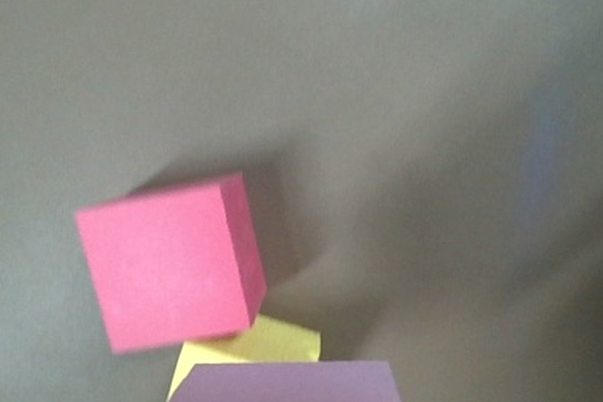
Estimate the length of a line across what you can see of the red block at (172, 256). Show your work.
Actual size: about 6.1 cm
Endpoints: (158, 191), (191, 339)
Apparent size = sqrt((191 - 158)^2 + (339 - 191)^2) = 152 px
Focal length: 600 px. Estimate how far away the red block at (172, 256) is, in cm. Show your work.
Depth = focal length * actual size / apparent size = 600 * 6.1 / 152 = 24.1 cm
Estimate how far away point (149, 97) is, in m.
0.28
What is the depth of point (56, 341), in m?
0.31
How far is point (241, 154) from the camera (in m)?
0.29
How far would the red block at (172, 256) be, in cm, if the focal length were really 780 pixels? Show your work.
Depth = focal length * actual size / apparent size = 780 * 6.1 / 152 = 31.3 cm
